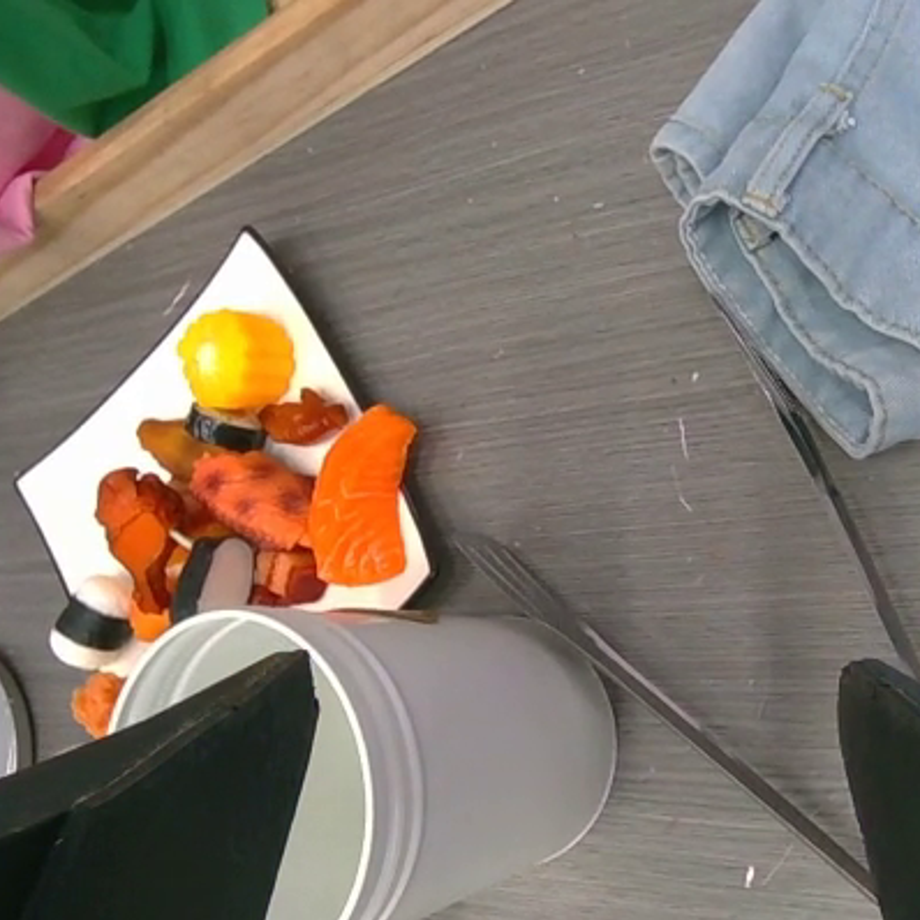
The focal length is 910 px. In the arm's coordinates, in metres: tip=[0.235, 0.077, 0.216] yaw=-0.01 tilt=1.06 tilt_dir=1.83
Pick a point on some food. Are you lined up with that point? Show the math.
Food: pixel (354, 530)
Where the gripper would land if lowered straight down: (821, 676)
Gap right in the picture ≈ -0.192 m
Gap up in the picture ≈ 0.063 m
Picture right, in the arm's axes = (cos(yaw), sin(yaw)) = (cos(-0.01), sin(-0.01)) = (1.000, -0.010)
Picture up, in the arm's axes = (-sin(yaw), cos(yaw)) = (0.010, 1.000)
Move = gap right · picture right + gap up · picture up = -0.192 · (1.000, -0.010) + 0.063 · (0.010, 1.000) = (-0.191, 0.065) m
Goal = tip + move = (0.235, 0.077) + (-0.191, 0.065) = (0.044, 0.142) m
Distance to move = √((-0.191)² + 0.065²) = 0.202 m
Lined up (within 0.02 m)? 0.202 ≥ 0.02, so no
